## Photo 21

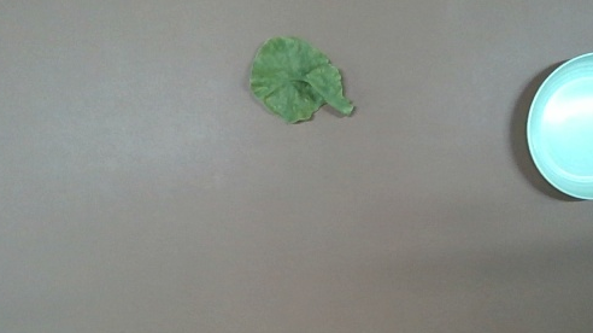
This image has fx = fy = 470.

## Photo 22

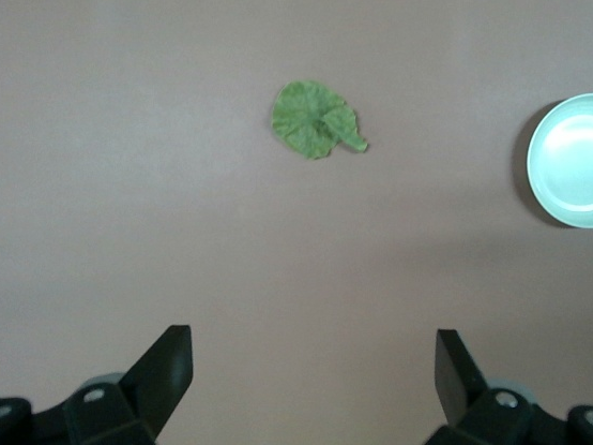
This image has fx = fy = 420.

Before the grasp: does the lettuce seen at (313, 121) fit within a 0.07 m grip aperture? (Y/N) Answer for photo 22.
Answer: N
